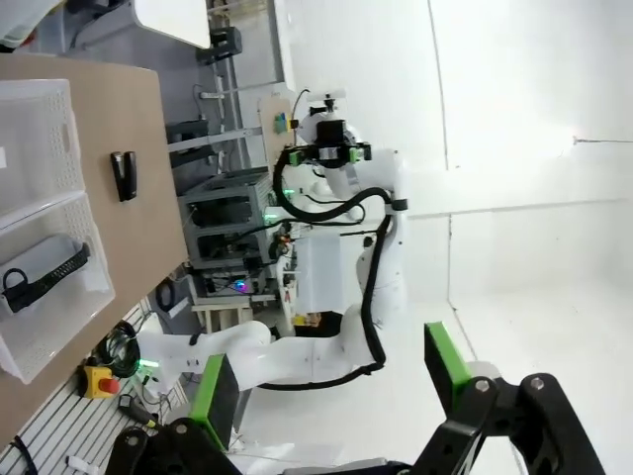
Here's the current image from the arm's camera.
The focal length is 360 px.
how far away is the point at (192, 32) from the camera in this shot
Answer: 45.2 inches.
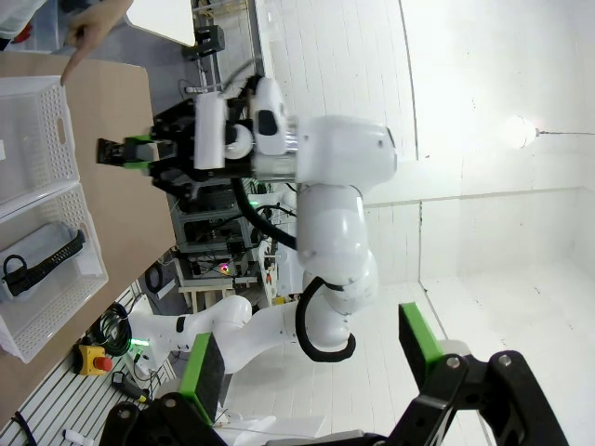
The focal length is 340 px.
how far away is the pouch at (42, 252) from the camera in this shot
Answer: 21.1 inches.
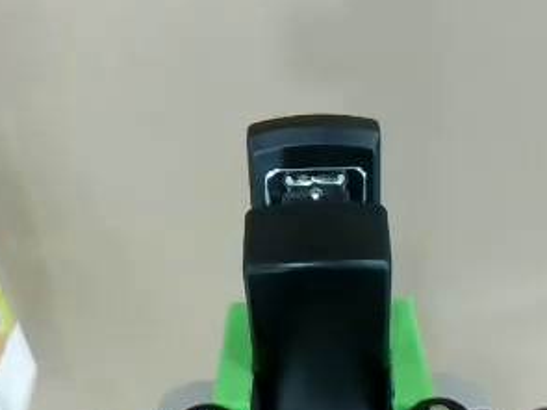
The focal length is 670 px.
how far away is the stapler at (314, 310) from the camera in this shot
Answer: 4.5 inches.
